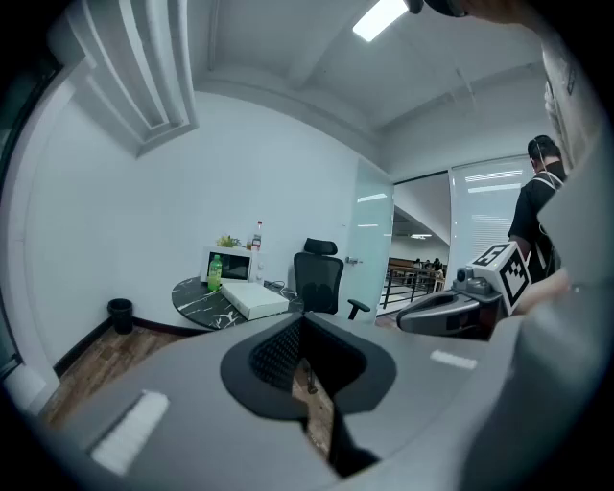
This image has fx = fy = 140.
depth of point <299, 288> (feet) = 4.3
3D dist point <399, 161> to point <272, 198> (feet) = 7.5
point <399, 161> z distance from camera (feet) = 6.7
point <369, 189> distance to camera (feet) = 6.4
